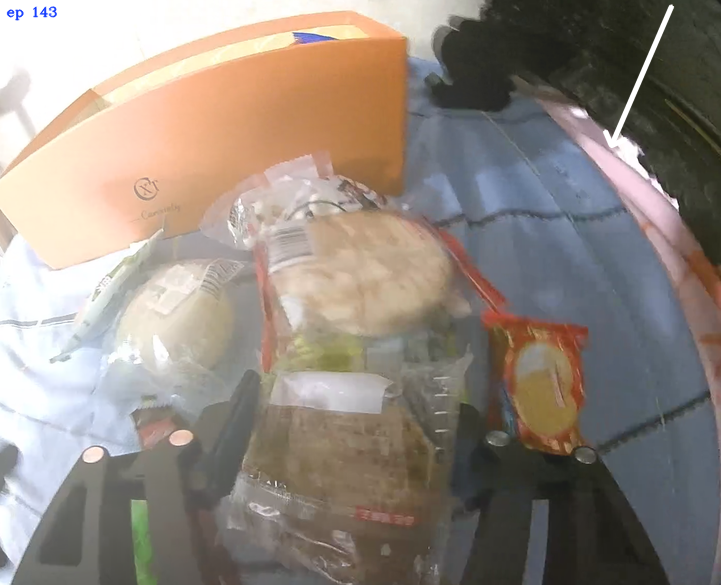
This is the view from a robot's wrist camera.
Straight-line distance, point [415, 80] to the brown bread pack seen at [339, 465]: 0.43 m.
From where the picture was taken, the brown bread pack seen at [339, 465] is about 0.08 m away.
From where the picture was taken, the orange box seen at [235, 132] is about 0.16 m away.
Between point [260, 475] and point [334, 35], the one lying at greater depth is point [334, 35].
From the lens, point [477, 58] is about 0.28 m away.
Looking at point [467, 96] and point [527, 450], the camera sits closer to point [527, 450].
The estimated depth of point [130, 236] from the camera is 0.21 m.
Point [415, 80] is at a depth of 0.35 m.
